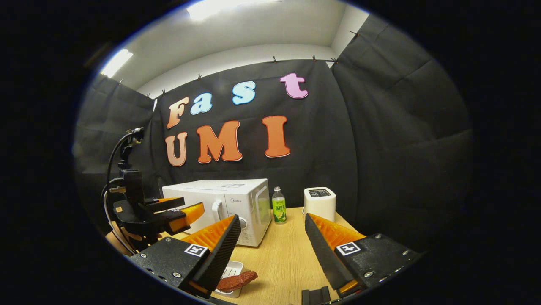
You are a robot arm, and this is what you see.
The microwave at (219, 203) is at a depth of 367 millimetres.
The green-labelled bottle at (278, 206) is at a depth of 571 millimetres.
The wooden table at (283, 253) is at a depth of 322 millimetres.
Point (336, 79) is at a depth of 820 millimetres.
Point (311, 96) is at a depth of 810 millimetres.
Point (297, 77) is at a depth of 835 millimetres.
